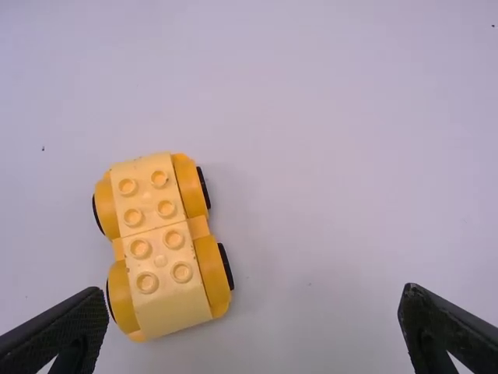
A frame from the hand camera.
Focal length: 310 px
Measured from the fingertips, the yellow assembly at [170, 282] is 2 inches away.
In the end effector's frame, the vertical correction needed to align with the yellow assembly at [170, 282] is 1 inch down.
